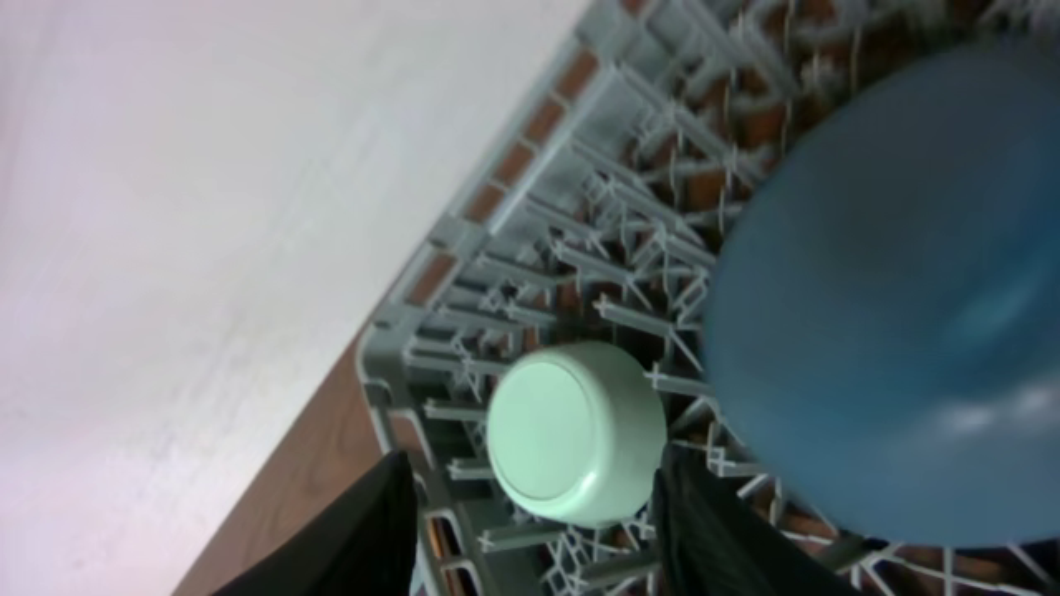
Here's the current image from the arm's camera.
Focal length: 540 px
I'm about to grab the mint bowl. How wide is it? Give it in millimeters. 113 millimeters
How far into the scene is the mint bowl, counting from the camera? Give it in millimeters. 305 millimeters
